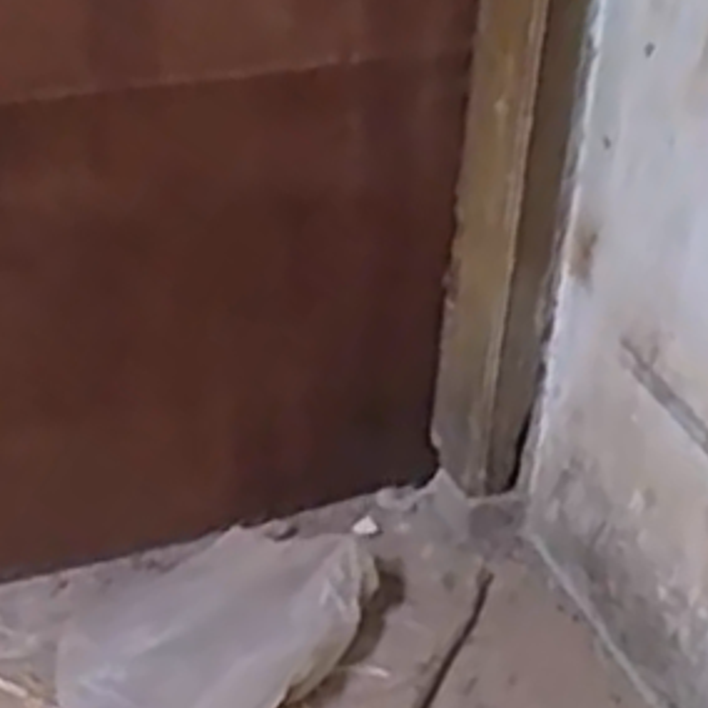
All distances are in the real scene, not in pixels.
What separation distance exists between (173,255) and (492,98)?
1.082 ft

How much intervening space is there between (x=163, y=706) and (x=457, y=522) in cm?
42.4

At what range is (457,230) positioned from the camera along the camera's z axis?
1463mm

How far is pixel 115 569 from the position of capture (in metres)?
1.548

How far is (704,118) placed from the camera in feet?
3.852

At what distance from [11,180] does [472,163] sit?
0.417 m

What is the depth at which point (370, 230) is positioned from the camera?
1472 millimetres

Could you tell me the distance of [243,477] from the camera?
5.153ft

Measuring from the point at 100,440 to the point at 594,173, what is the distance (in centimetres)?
55.0

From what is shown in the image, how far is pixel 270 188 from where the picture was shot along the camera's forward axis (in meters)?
1.398

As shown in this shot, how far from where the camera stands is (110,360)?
144.6cm

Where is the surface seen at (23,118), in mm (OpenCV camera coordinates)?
(-273, -196, 1257)

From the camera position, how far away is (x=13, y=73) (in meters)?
1.233

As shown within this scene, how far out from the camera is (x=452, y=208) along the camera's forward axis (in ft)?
4.907

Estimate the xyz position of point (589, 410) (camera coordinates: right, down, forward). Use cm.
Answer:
(23.1, 5.5, 144.6)

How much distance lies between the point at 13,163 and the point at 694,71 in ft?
1.875

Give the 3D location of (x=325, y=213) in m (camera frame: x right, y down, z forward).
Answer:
(-0.027, -0.136, 1.438)

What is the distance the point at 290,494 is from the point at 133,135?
464 millimetres
